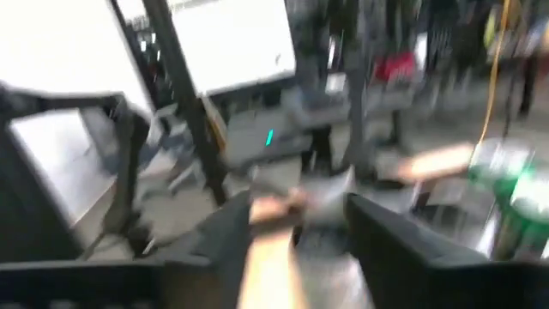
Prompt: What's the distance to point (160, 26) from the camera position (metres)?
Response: Looks like 0.52 m.

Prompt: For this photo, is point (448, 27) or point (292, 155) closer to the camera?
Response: Going with point (292, 155).

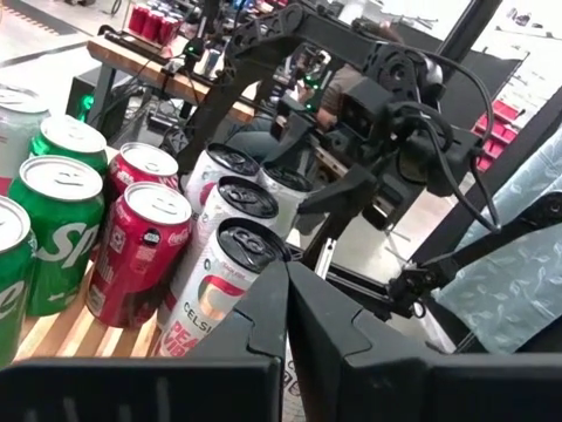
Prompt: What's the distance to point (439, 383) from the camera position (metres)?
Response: Looks like 0.04 m.

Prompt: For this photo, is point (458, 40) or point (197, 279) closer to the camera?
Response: Going with point (197, 279).

